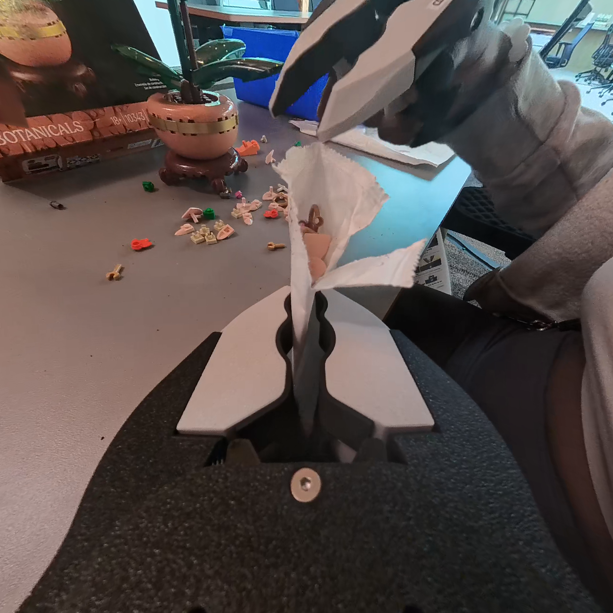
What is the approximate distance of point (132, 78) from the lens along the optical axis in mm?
271

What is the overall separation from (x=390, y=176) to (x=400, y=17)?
0.711ft

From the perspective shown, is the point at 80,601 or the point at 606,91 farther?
the point at 606,91

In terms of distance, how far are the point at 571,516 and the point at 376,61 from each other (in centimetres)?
27.3

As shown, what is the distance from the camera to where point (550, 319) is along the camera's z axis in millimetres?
266

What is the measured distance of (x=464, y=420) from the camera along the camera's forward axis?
6.4 cm

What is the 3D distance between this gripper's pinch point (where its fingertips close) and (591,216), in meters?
0.256

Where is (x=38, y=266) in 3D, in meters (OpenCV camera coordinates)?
(-0.192, -0.029, 0.185)

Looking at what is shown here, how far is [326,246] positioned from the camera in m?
0.122

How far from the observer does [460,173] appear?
36.6 cm

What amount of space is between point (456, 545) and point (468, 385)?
0.824ft

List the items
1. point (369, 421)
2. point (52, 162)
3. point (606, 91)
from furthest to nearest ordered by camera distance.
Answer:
point (606, 91) > point (52, 162) > point (369, 421)

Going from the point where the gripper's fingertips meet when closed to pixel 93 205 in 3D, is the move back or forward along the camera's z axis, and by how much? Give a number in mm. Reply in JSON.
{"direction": "forward", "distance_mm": 97}

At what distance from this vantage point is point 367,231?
249mm

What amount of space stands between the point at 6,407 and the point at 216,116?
25.2 centimetres

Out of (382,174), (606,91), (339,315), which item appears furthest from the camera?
(606,91)

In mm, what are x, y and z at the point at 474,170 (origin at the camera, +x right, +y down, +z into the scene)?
(167, -135, 257)

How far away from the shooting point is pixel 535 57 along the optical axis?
0.629 ft

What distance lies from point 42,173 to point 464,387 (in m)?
0.483

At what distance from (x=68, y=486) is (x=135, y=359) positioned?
59 mm

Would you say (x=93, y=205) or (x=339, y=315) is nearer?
(x=339, y=315)

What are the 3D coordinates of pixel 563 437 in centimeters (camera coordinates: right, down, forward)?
(16.8, 8.5, 16.7)

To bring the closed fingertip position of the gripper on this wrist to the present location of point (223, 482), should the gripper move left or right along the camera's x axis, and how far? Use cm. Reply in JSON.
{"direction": "left", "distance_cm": 1.6}

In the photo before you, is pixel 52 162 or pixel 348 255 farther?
pixel 52 162

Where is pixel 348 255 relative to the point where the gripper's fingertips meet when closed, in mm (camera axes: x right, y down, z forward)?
(36, -35, 78)

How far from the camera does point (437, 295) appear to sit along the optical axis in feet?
1.211

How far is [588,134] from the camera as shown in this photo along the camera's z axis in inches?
8.34
